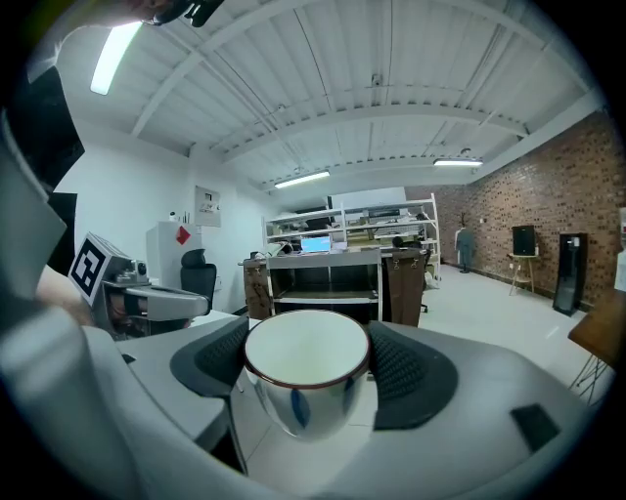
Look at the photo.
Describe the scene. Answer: This is a wide fisheye view of a bright indoor workspace with a white ribbed ceiling, white walls on the left and a brick wall on the right. A gripper holds a pale cup with blue markings in the foreground. Behind it are a desk, shelves with various items and an office chair.
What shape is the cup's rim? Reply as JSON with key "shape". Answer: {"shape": "round"}
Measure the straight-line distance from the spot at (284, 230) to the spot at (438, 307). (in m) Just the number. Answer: 3.63
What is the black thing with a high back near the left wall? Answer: It is an office chair.
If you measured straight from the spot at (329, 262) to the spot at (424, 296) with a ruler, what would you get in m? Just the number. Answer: 2.70
